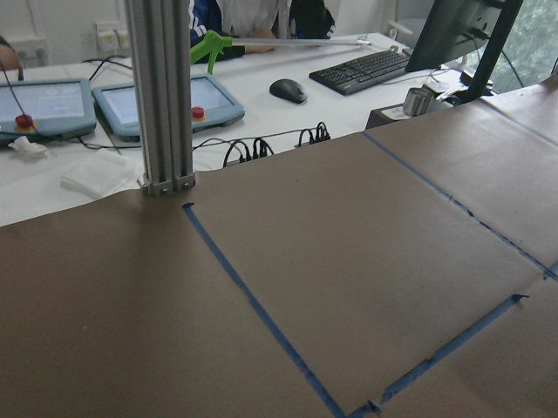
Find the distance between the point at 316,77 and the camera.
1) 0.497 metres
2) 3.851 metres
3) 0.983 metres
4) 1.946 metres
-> 3)
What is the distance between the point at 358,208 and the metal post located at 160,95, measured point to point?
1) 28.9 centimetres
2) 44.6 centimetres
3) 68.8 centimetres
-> 1)
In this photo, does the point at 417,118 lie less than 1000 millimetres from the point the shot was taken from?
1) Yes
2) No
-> 1)
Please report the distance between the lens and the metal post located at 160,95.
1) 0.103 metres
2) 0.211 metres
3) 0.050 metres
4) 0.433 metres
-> 4)
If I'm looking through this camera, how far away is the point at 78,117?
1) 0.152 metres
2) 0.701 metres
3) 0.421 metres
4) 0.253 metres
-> 2)
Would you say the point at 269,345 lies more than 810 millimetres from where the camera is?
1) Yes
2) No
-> 2)
